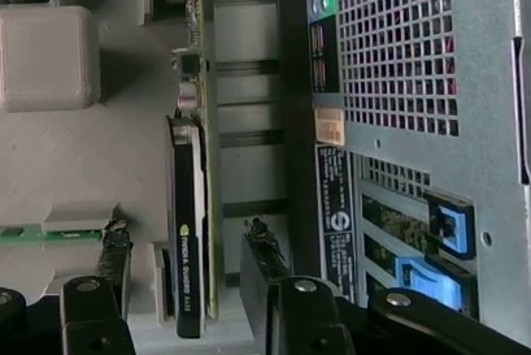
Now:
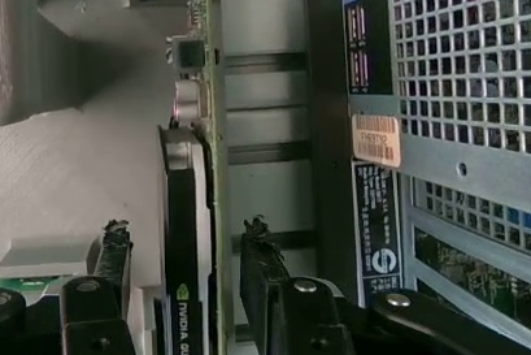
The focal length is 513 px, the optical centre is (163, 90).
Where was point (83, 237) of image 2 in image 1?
[108, 202]
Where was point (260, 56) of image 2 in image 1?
[245, 63]
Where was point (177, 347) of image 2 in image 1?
[180, 271]
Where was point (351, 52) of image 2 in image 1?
[313, 60]
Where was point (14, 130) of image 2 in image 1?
[53, 121]
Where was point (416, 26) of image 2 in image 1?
[352, 43]
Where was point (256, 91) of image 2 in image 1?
[241, 90]
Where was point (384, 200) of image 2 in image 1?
[340, 174]
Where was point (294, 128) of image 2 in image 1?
[270, 118]
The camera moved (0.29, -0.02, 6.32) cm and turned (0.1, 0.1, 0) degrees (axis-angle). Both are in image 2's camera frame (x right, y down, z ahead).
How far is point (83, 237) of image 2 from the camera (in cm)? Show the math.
In image 1: (108, 202)
Lens distortion: small
Corrected for the turn = (108, 202) rotated by (-0.1, -0.1, 0) degrees = (107, 203)
Shift in y = 203 − 237 = -34 px
Pixels from centre = 203 − 90 = 113 px
Depth = (focal length × move down − pixels from centre × move ahead) / shift = (513 × (-0.02) − 113 × 6.32) / (-34) = (-10.26 − 714.16) / (-34) = -724.42 / (-34) = 21.3 cm
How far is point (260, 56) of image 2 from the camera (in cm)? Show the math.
In image 1: (245, 63)
Lens distortion: small
Corrected for the turn = (245, 63) rotated by (-0.1, -0.1, 0) degrees = (244, 64)
Shift in x = 244 − 260 = -16 px
Pixels from centre = 244 − 163 = 81 px
Depth = (focal length × move right − pixels from centre × move ahead) / shift = (513 × 0.29 − 81 × 6.32) / (-16) = (148.77 − 511.92) / (-16) = -363.15 / (-16) = 22.7 cm
